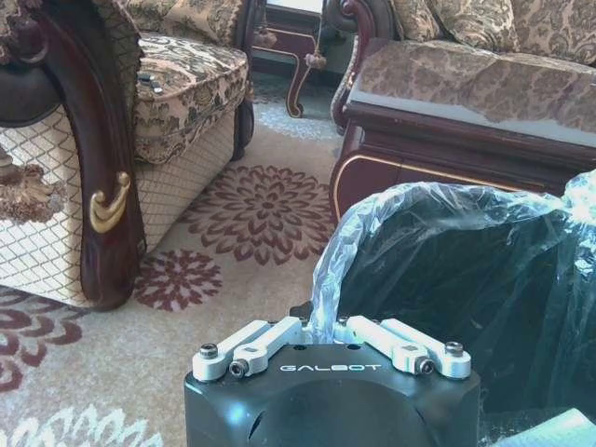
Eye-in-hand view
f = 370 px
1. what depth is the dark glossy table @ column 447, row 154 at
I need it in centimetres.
62.5 cm
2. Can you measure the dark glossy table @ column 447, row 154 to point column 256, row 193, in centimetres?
77.2 cm
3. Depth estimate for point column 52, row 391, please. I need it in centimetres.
65.4 cm
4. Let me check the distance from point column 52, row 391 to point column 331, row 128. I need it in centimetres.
159.9 cm
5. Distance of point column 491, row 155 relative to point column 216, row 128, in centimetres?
81.0 cm
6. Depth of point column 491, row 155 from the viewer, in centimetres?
60.5 cm
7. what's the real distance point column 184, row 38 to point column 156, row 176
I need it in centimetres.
51.6 cm
